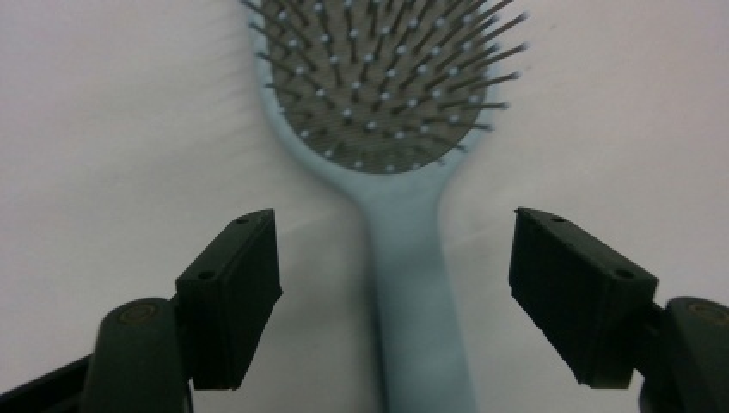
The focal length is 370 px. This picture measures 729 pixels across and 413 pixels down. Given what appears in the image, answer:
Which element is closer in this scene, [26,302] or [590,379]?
[590,379]

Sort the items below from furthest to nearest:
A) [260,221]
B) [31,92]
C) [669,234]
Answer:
[669,234], [31,92], [260,221]

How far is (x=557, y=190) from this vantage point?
0.14 meters

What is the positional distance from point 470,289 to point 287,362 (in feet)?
0.23

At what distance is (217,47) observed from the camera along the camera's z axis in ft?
0.42

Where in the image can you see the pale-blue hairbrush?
[404,215]

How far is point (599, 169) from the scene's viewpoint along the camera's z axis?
0.14 metres

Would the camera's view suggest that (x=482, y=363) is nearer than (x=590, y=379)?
No

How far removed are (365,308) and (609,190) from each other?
0.10 metres

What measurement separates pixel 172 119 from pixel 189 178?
0.82 inches

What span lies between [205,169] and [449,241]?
0.09 metres

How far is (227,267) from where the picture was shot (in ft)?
0.22

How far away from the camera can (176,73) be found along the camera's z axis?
0.13 m

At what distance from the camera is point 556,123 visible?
140mm

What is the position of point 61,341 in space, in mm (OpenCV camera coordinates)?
(-102, 45, 124)

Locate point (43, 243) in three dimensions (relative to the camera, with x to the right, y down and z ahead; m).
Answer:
(-0.107, 0.012, 0.123)

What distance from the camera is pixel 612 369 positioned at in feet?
0.22

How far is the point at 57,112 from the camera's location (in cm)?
12.3
